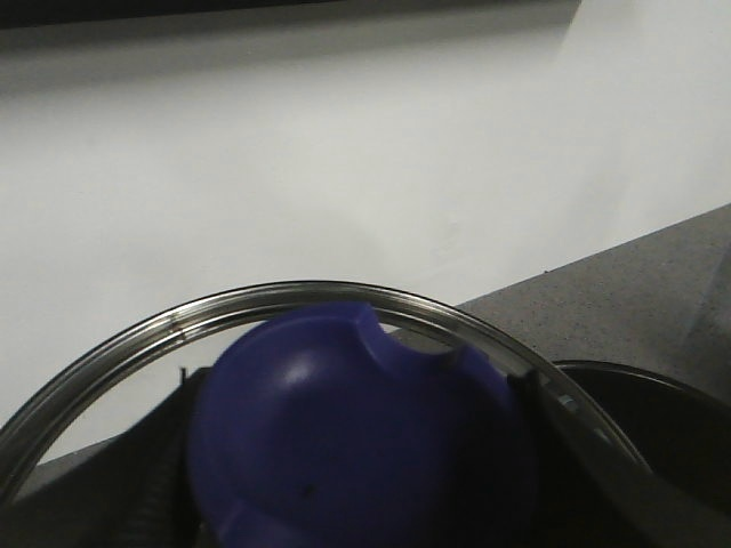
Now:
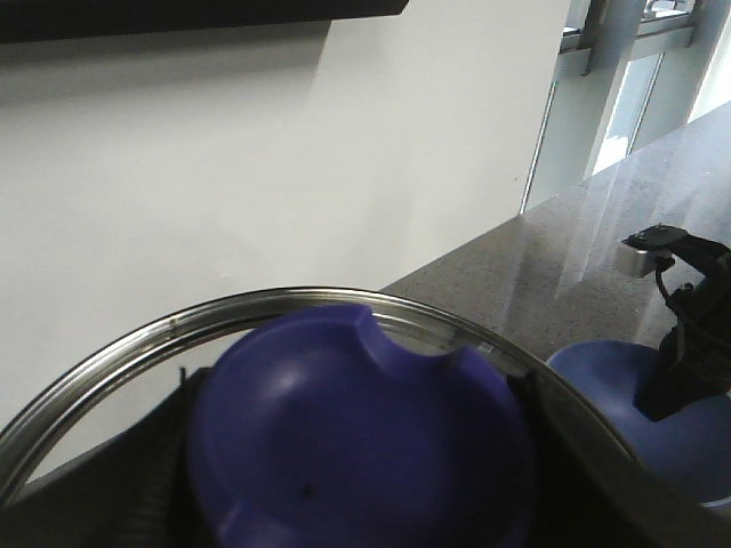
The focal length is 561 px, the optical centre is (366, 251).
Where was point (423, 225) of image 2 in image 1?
[642, 196]
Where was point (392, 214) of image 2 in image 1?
[613, 180]
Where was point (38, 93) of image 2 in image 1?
[347, 46]
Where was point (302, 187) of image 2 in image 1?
[533, 145]
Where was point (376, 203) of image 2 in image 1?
[599, 168]
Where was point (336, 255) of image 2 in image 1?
[552, 216]
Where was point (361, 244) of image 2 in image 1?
[577, 209]
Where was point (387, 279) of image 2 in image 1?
[596, 247]
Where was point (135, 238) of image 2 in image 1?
[393, 178]
